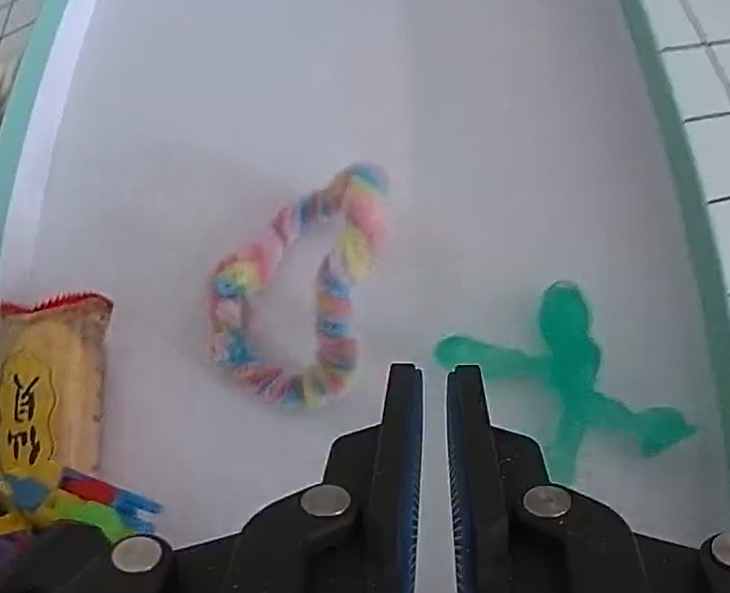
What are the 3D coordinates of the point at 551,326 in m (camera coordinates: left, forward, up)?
(-0.049, 0.156, -0.009)

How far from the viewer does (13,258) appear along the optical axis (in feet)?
0.677

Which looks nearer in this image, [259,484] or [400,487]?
[400,487]

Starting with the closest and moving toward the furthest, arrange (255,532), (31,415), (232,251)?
(255,532) < (31,415) < (232,251)

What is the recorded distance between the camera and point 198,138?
0.210 meters

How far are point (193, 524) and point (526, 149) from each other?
153mm

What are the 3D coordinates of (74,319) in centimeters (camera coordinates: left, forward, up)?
(9.1, 17.7, -0.9)

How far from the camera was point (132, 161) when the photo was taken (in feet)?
0.707

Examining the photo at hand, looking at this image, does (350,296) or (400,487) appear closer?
(400,487)

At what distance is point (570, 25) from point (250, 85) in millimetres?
117

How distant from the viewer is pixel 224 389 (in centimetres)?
18.1

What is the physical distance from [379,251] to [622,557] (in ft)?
0.411

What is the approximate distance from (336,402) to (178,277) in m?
0.069

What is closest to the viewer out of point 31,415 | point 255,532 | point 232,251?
point 255,532

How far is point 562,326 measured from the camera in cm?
15.5

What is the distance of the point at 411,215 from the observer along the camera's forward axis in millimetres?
182

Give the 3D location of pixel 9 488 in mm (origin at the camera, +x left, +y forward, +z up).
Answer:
(88, 127, -49)

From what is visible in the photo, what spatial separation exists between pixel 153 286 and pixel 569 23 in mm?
169

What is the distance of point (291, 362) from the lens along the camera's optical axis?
7.01 inches

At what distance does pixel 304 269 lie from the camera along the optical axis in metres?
0.185

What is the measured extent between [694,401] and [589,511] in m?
0.086

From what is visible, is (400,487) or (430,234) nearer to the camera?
(400,487)

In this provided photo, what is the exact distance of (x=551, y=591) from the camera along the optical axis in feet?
0.230
